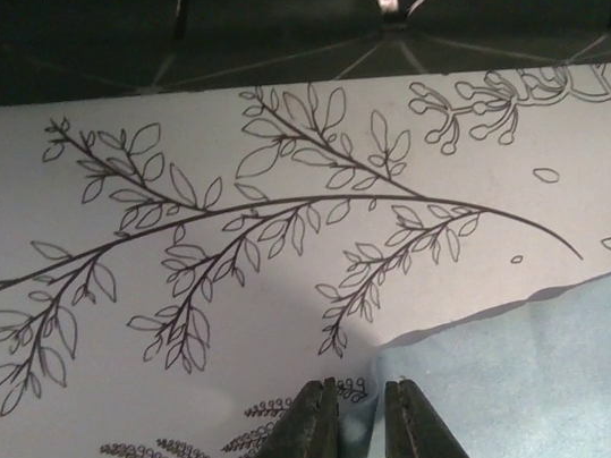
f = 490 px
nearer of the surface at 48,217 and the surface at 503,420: the surface at 48,217
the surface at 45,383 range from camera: 8.7 cm
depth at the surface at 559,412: 11.0 cm
